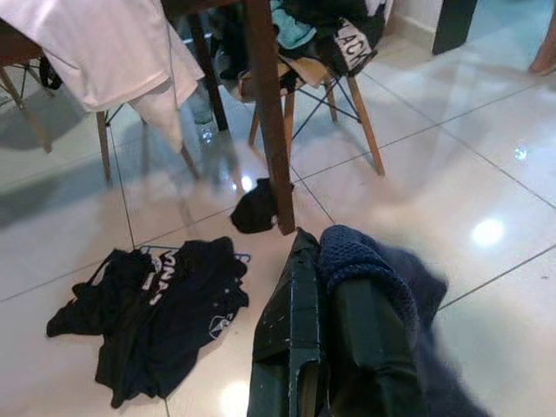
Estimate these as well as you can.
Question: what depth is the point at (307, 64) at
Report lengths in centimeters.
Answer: 72.3 cm

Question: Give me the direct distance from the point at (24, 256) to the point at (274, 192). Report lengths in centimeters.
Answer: 77.0 cm

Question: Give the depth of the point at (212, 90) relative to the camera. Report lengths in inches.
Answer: 46.1 in

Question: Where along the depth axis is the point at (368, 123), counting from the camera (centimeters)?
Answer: 97.9 cm

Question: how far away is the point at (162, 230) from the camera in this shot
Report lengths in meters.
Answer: 1.032 m

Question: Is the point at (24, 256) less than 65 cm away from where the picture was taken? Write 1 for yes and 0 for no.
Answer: 0

